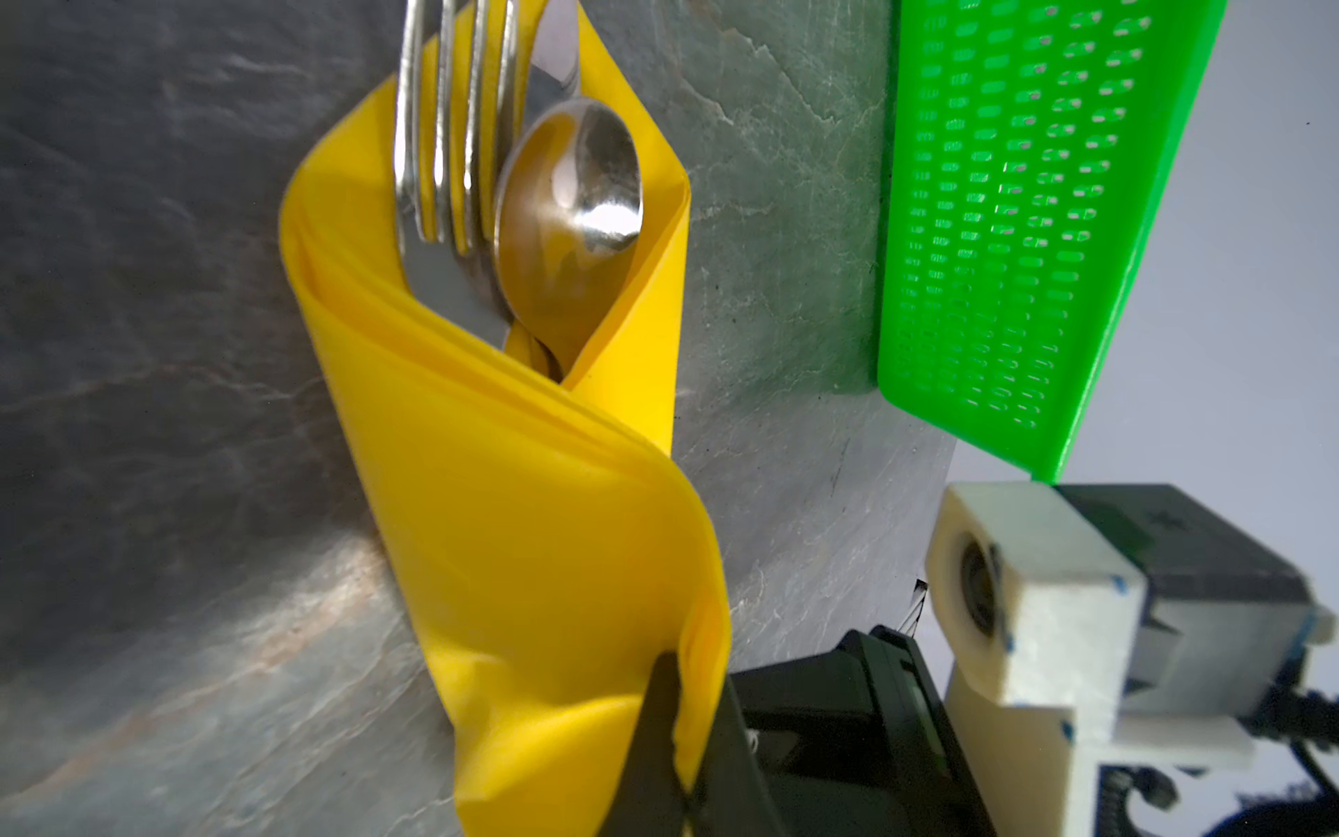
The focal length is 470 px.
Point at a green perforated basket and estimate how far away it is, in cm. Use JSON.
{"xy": [1043, 94], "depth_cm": 16.2}
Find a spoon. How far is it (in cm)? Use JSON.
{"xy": [569, 184], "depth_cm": 8.8}
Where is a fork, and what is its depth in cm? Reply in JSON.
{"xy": [448, 271], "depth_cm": 8.9}
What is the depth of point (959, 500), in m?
0.10
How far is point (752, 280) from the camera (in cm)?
17.1
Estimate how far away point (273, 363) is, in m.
0.08
